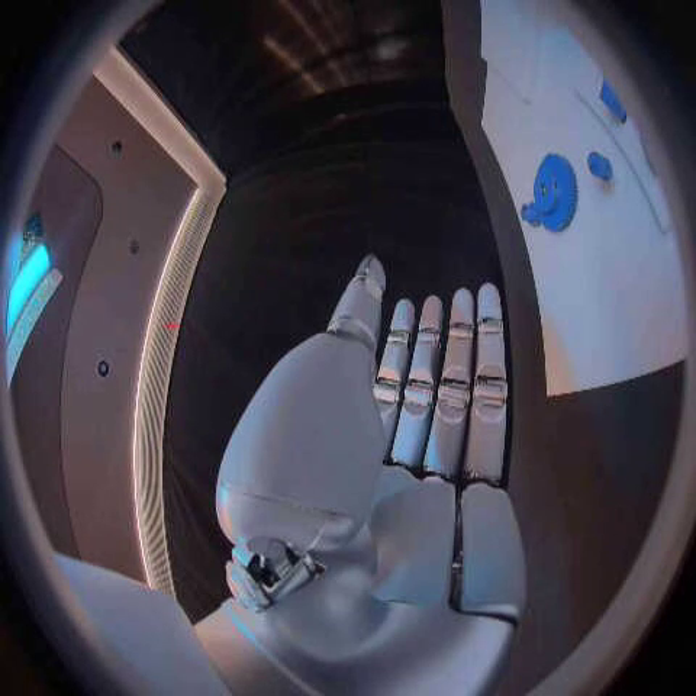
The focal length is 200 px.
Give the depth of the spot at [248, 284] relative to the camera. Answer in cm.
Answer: Looks like 92.5 centimetres.
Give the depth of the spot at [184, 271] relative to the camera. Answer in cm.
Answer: Looks like 117.9 centimetres.
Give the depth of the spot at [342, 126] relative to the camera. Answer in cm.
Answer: Looks like 92.6 centimetres.
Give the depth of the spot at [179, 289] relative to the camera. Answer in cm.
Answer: Looks like 114.7 centimetres.
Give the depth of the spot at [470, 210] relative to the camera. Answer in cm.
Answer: Looks like 61.3 centimetres.
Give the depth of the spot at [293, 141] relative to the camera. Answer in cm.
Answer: Looks like 106.5 centimetres.
